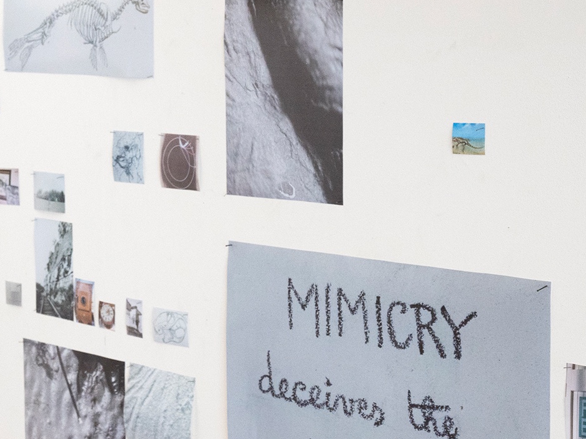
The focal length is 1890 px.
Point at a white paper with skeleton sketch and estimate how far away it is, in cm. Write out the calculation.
Position in the image: (80, 29)
Edges: (4, 27), (153, 30)
Size in the image = √((153 - 4)² + (30 - 27)²) = 149 px
True size ≈ 32.0 cm
Depth = focal length × true size / size in the image = 1890 × 32.0 / 149 = 405.9 cm
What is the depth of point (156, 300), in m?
4.015
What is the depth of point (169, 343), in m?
4.001
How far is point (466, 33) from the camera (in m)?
3.449
